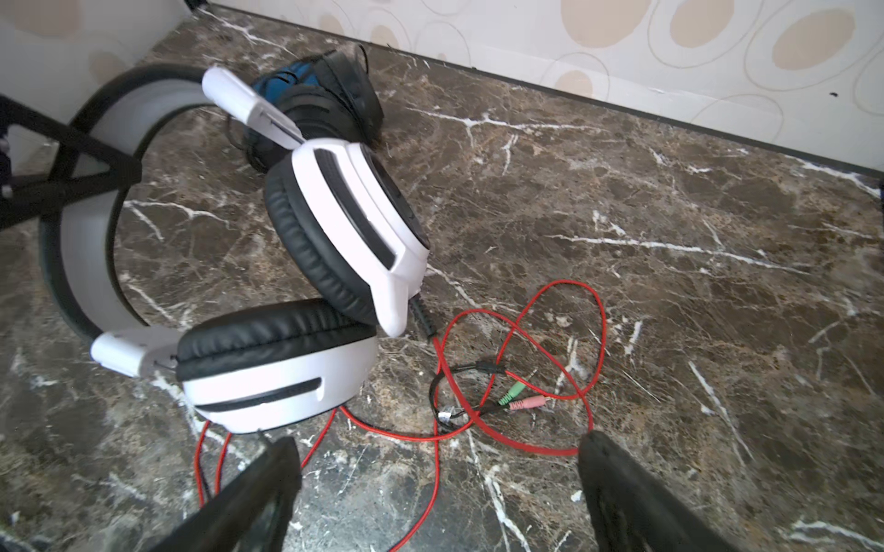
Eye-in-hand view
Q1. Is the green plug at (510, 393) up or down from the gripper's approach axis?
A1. down

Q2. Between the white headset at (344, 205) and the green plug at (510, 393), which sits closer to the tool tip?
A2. white headset

